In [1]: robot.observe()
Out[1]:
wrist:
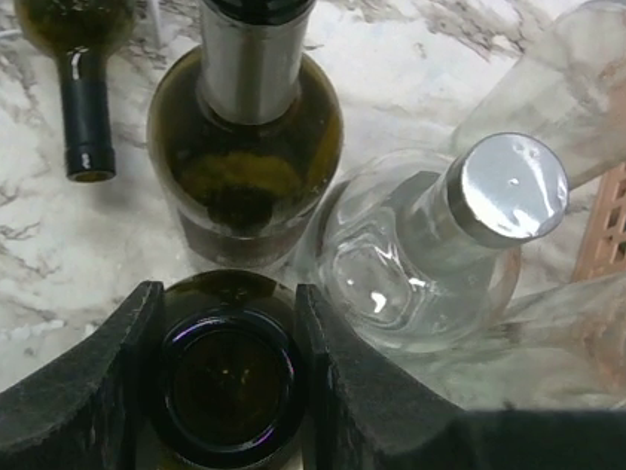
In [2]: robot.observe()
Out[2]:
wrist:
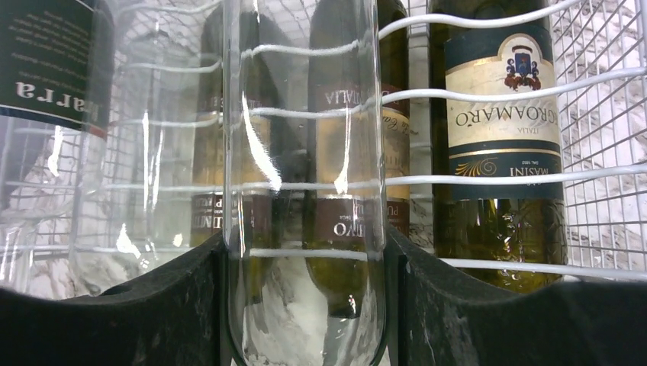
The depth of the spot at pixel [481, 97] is 18.4 cm.
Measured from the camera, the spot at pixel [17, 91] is 15.7 cm away.
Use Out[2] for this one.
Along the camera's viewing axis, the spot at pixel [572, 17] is 25.6 cm out.
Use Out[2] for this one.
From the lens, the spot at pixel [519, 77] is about 18.3 cm away.
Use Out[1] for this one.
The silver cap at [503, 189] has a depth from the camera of 19.1 cm.
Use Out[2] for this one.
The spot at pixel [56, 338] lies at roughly 4.3 cm from the camera.
